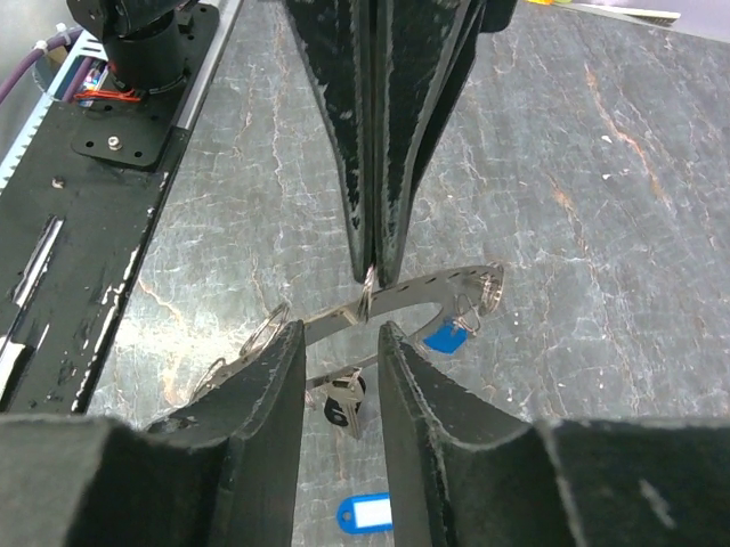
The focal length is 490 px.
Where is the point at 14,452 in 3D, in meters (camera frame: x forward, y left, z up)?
(0.032, 0.023, -0.012)

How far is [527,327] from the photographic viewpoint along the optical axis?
0.389 meters

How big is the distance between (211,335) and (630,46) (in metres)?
0.540

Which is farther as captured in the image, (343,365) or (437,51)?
(343,365)

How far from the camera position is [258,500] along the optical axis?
0.231 feet

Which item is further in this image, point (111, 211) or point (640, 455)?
point (111, 211)

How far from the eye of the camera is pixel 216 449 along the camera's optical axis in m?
0.049

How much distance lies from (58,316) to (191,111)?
0.206 m

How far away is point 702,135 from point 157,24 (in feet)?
1.714

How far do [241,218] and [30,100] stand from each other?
0.705 feet

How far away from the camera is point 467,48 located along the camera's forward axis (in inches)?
5.91

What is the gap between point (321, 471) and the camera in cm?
32.3

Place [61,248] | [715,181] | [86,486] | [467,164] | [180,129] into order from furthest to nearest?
[715,181] → [467,164] → [180,129] → [61,248] → [86,486]

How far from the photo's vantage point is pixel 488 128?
1.547 feet

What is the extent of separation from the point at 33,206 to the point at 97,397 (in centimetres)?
16.0

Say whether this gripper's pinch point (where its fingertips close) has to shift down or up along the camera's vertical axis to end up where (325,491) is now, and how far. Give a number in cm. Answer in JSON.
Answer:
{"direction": "down", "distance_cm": 12.4}

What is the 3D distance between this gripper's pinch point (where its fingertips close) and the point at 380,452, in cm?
21.1

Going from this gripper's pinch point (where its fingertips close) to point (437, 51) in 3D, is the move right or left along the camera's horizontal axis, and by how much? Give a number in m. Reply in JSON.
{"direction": "right", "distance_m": 0.022}

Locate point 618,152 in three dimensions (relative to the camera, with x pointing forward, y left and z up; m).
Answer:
(0.482, -0.244, 0.117)

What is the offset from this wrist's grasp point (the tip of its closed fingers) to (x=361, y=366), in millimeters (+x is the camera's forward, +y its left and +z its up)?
(206, -4, -50)

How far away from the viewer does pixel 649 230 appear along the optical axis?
17.60 inches

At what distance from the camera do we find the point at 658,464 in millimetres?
33

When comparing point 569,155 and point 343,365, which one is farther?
point 569,155

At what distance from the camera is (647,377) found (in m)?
0.386

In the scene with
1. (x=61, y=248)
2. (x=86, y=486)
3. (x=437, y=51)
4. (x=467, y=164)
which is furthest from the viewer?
(x=467, y=164)

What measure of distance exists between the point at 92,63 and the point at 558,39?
474mm

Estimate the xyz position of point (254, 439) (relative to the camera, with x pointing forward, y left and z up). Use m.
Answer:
(0.068, 0.015, -0.023)
